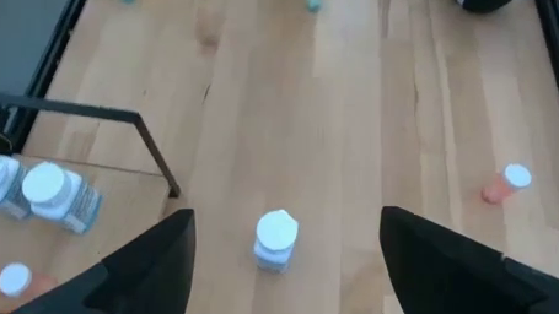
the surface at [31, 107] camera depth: 329 mm
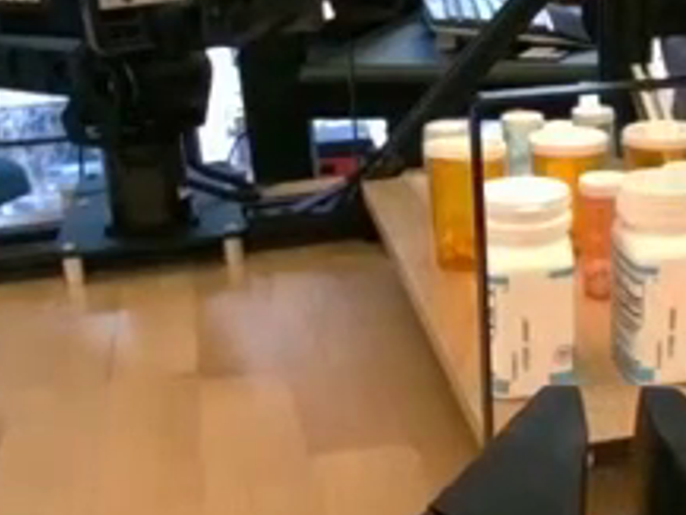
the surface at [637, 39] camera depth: 769 mm
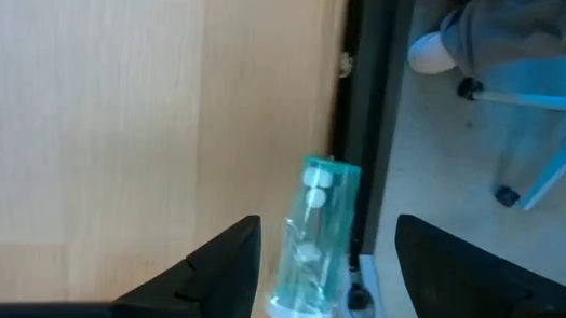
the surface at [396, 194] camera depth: 1046 mm
